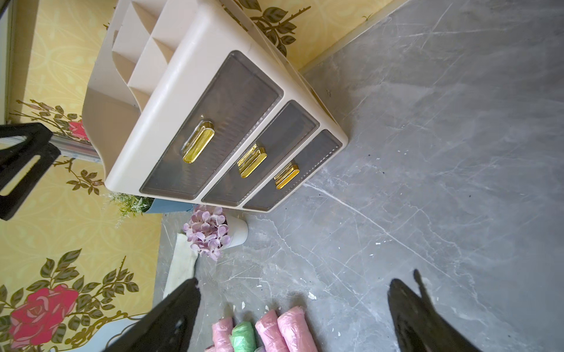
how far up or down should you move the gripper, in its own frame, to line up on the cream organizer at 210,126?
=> Roughly 1.7 inches up.
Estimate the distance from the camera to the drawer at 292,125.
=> Looks like 9.4 inches.
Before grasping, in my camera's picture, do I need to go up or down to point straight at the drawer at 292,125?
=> Shift up.
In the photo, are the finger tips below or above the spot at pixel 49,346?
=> In the photo, the finger tips are above the spot at pixel 49,346.
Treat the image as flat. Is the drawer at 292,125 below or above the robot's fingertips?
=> The drawer at 292,125 appears above the robot's fingertips in the image.
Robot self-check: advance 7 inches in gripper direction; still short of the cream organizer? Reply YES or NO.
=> NO
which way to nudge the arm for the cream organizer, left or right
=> My answer: left.
